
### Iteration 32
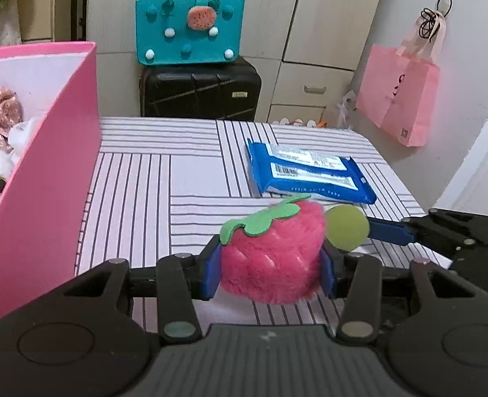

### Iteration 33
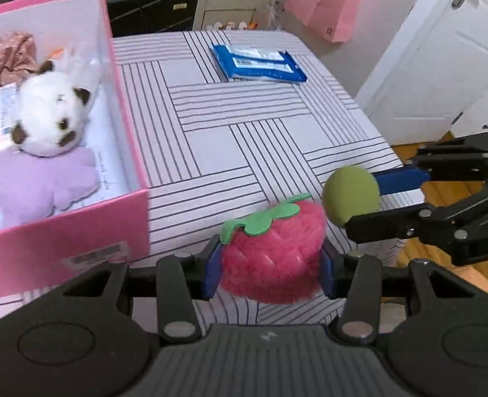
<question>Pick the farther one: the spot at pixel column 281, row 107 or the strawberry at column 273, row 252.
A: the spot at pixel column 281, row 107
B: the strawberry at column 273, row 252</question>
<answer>A</answer>
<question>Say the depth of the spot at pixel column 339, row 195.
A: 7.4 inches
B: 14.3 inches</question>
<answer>A</answer>
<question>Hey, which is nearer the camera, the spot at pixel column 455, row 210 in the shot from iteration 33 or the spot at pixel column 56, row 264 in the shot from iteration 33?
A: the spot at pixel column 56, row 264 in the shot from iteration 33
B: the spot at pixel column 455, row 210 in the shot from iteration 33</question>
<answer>B</answer>
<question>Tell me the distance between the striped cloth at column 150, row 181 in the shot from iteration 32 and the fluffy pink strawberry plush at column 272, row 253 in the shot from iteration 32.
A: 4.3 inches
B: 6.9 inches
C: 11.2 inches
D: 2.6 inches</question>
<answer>B</answer>
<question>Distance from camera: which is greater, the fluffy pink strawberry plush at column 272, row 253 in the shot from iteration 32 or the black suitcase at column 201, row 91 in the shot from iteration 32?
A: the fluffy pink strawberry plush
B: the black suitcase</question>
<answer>B</answer>
